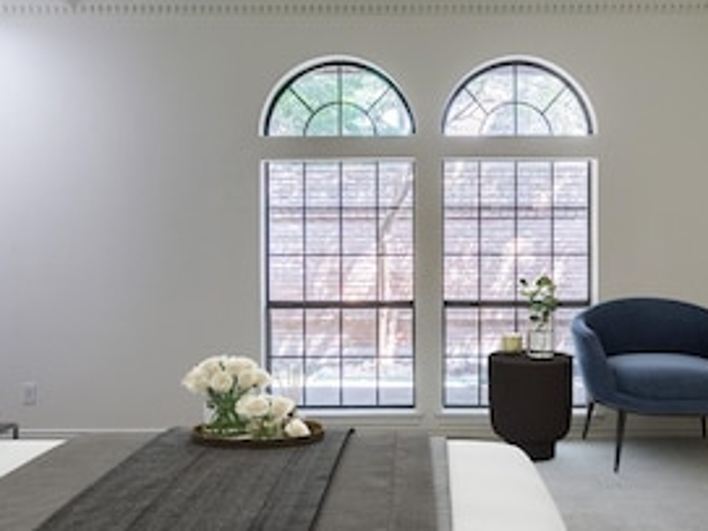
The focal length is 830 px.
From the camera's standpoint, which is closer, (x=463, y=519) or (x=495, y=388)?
(x=463, y=519)

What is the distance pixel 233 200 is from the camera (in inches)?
221

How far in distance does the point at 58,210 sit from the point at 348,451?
12.0ft

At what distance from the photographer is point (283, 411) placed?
2.82m

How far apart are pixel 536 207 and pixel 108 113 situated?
2942 mm

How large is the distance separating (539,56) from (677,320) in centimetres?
195

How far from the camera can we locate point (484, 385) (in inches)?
227

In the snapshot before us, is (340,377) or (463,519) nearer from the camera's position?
(463,519)

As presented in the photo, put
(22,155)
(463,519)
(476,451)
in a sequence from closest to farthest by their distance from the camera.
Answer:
(463,519) → (476,451) → (22,155)

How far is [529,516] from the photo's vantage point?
2.16 metres

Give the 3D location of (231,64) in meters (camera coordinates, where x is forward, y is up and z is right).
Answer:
(5.58, 1.35, -0.80)

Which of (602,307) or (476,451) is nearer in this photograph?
(476,451)

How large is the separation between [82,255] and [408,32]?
262 centimetres

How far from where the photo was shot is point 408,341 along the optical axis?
5800 mm

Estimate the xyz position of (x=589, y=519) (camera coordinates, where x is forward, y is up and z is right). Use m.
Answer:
(3.84, -1.18, 1.11)

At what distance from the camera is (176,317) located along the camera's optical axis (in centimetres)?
568

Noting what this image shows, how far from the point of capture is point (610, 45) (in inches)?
212

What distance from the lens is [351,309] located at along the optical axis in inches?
229

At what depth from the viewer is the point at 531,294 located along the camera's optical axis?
539 cm

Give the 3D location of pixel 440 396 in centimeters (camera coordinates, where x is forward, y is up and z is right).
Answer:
(562, -88, 60)

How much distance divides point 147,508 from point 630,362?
3345mm

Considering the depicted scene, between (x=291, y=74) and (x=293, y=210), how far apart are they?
93cm

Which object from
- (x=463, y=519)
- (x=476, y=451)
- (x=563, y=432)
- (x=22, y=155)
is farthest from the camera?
(x=22, y=155)
